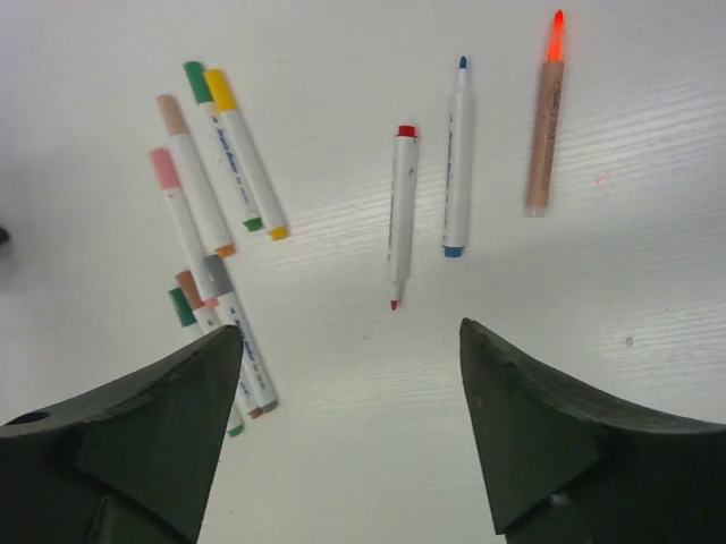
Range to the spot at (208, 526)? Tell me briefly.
Around 374 millimetres.
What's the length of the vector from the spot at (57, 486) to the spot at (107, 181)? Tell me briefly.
Roughly 350 millimetres in a straight line.
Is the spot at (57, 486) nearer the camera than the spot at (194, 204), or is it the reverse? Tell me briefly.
The spot at (57, 486), by the look of it.
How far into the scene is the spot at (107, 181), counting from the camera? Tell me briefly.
About 352 millimetres from the camera.
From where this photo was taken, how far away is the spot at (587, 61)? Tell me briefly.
Approximately 230 millimetres.
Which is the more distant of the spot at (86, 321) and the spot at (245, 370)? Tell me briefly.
The more distant is the spot at (86, 321).
